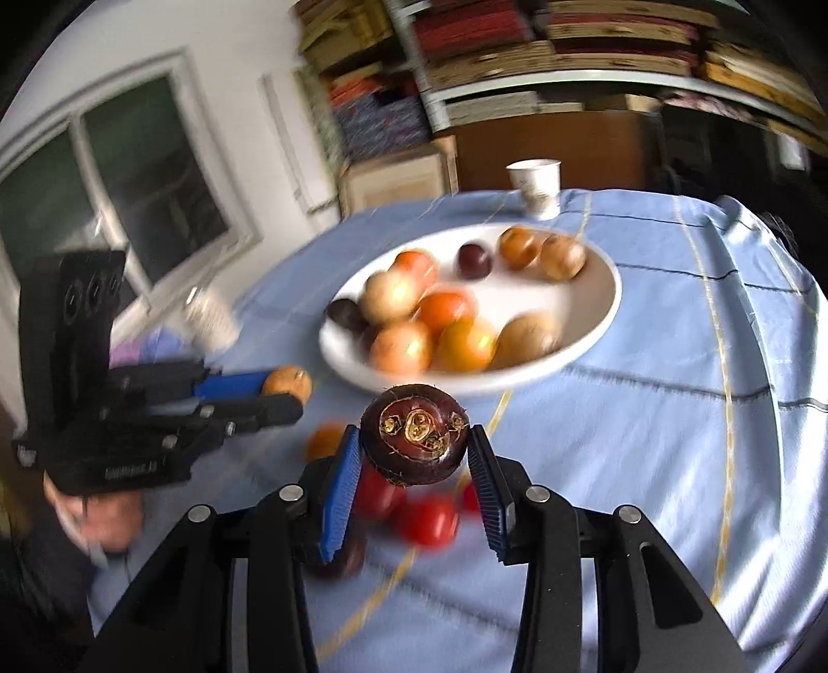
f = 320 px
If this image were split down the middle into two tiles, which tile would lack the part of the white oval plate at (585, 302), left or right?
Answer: Left
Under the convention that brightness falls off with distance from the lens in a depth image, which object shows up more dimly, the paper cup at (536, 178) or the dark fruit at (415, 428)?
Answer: The paper cup
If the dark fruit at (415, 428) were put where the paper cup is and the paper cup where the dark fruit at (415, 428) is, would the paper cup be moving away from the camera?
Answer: No
